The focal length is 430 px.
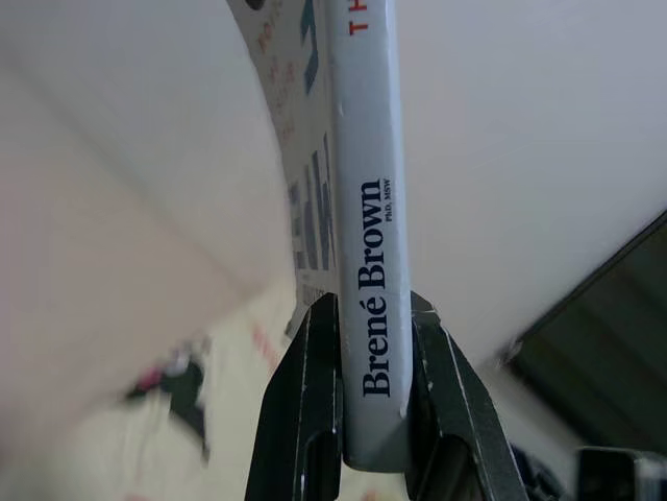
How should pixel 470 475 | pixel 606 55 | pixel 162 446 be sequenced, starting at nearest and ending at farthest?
pixel 470 475 → pixel 162 446 → pixel 606 55

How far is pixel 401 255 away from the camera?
0.226ft

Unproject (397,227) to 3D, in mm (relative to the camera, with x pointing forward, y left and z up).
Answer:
(68, -10, 4)

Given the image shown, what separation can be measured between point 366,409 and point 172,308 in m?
0.829

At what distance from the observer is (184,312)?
32.62 inches

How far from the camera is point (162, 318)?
0.808 meters

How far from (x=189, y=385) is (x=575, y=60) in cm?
93.4

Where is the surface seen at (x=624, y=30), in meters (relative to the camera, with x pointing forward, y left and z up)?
(0.814, -0.553, 0.418)

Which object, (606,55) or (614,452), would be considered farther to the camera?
(606,55)

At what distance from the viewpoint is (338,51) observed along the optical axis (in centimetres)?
6.7

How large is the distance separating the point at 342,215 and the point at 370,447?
0.039 m

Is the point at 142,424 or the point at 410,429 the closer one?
the point at 410,429

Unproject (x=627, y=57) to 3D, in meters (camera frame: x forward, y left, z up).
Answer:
(0.827, -0.568, 0.373)

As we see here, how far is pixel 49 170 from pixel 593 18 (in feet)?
3.690

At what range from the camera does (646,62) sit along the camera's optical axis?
0.826 m

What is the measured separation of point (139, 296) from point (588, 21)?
1.011 m

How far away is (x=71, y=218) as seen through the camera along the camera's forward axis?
83.2cm

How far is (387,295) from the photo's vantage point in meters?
0.069

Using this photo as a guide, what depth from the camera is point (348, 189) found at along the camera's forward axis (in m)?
0.068

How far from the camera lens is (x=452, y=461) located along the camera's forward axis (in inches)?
2.52

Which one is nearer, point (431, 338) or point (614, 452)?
point (431, 338)

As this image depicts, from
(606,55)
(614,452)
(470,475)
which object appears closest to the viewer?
(470,475)
